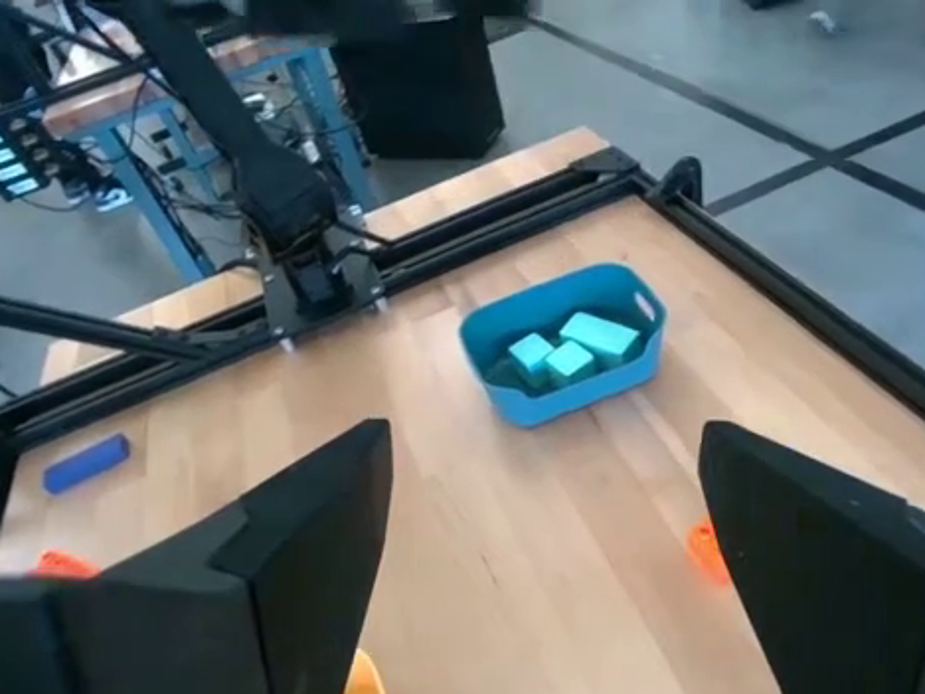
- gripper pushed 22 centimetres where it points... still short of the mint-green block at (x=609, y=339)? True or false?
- true
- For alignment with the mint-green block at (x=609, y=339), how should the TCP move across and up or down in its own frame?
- right by 0.096 metres and down by 0.118 metres
